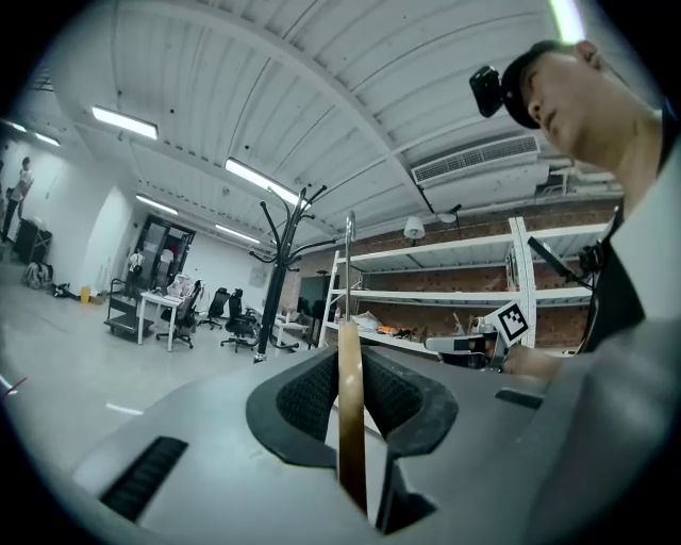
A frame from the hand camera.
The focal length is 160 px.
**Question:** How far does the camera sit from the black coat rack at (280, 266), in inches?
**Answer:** Around 24.0 in.

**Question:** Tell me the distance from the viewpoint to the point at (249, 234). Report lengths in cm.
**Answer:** About 395.1 cm from the camera.

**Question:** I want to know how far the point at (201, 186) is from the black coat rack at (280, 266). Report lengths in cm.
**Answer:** Estimated: 354.9 cm.

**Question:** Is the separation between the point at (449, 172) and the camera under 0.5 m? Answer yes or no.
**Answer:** No.

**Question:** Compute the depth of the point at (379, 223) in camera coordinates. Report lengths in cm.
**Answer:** The point at (379, 223) sits about 291.3 cm away.

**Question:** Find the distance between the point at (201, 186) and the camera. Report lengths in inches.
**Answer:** 94.3 in, roughly.

